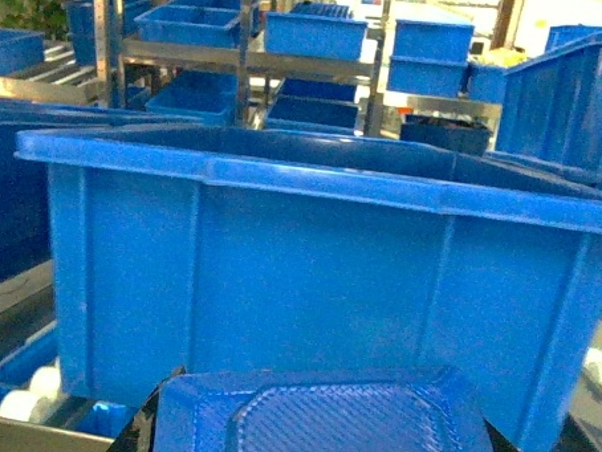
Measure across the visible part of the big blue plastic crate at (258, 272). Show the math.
Actual size ≈ 30.3 cm
Endpoints: (54, 244), (599, 320)
Apparent size = √((599 - 54)² + (320 - 244)²) = 550 px
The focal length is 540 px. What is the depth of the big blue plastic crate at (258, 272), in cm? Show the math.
Depth = focal length · actual size / apparent size = 540 · 30.3 / 550 = 29.7 cm
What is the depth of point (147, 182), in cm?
28.5
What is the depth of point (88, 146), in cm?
27.6
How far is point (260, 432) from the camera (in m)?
0.068
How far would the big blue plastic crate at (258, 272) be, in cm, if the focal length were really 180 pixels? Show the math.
Depth = focal length · actual size / apparent size = 180 · 30.3 / 550 = 9.9 cm
